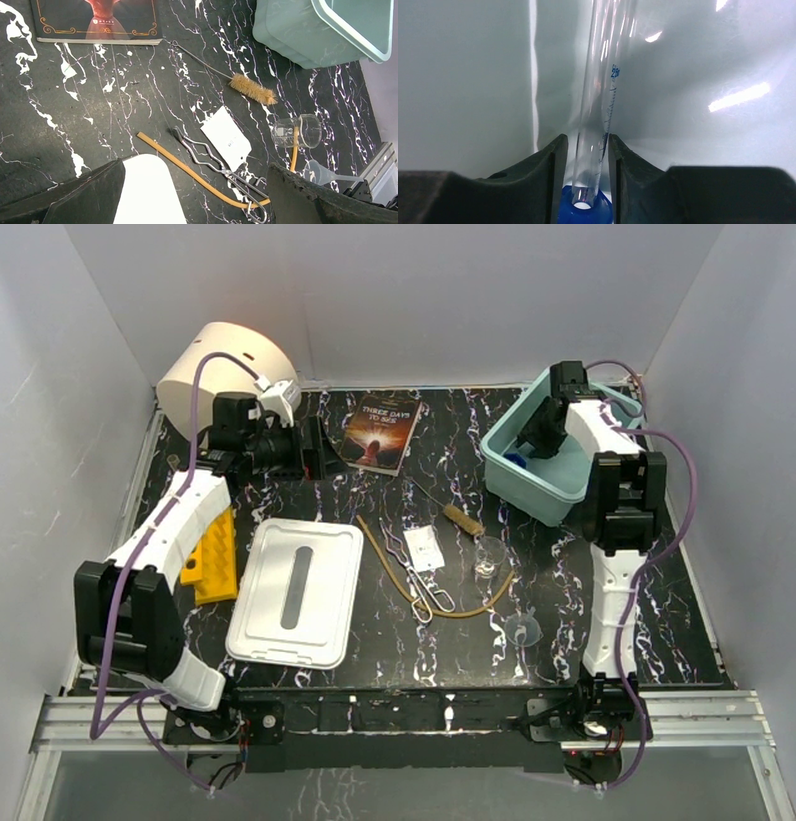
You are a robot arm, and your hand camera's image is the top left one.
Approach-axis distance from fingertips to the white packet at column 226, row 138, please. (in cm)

It's 16.6 cm.

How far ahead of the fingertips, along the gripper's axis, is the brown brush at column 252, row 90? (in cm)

23.6 cm or so.

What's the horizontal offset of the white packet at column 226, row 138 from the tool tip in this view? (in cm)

I'd say 4.9 cm to the right.

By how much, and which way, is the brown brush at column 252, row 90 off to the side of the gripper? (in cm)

For the brown brush at column 252, row 90: 9.5 cm to the right.

